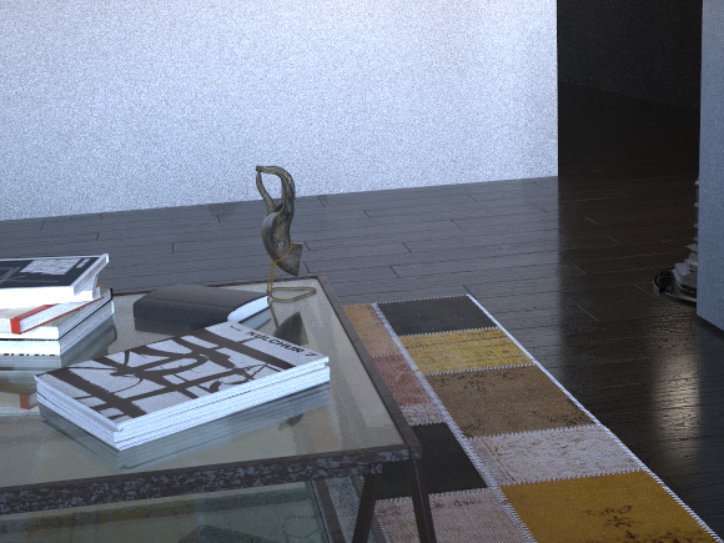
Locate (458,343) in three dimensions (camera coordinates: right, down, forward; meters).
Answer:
(0.24, 0.18, 2.78)

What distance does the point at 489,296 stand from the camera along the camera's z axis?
3.21m

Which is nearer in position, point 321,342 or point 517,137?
point 321,342

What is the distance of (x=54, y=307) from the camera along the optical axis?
62.7 inches

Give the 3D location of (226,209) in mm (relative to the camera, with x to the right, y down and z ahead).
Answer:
(-569, -263, 4626)

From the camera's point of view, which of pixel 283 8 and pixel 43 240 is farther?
pixel 283 8

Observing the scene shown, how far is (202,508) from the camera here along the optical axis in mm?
1558

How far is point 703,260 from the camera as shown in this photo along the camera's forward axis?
284 cm

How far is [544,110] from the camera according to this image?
491 cm

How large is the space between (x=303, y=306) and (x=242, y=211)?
112 inches

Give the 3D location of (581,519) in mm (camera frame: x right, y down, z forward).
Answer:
(364, 413, 1880)

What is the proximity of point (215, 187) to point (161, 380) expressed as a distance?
344 centimetres

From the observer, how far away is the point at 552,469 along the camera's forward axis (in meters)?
2.07

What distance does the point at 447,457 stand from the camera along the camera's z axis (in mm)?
2139

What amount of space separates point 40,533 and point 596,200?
3.30 meters

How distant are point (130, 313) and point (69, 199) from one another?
3039mm

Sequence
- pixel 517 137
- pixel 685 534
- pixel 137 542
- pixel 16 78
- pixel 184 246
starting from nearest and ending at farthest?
pixel 137 542 < pixel 685 534 < pixel 184 246 < pixel 16 78 < pixel 517 137

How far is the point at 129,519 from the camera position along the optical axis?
1534mm

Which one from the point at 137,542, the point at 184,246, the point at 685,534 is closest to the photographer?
the point at 137,542

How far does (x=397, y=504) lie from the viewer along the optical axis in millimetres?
1956

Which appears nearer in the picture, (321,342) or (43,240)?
(321,342)

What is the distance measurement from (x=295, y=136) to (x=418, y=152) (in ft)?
1.81

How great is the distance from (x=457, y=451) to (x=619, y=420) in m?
0.37
